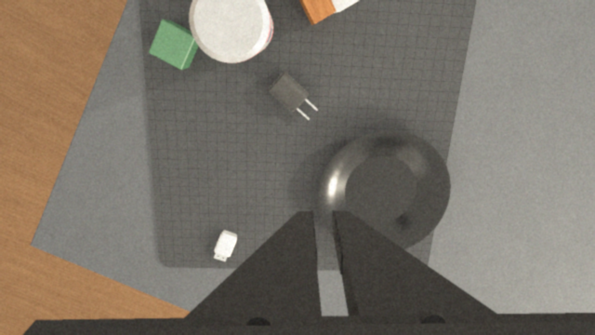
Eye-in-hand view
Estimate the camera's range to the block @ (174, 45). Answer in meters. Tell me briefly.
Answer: The range from the camera to the block @ (174, 45) is 0.347 m.
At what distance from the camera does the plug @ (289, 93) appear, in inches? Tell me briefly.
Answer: The camera is separated from the plug @ (289, 93) by 14.9 in.
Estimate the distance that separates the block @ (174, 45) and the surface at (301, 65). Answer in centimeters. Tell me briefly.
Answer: The distance separating the block @ (174, 45) and the surface at (301, 65) is roughly 12.5 cm.
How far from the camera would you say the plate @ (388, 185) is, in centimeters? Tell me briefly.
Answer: The range from the camera to the plate @ (388, 185) is 43.1 cm.
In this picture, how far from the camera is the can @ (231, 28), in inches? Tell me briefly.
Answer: Relative to the camera, the can @ (231, 28) sits at a depth of 9.8 in.
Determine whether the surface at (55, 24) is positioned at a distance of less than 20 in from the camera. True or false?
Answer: false
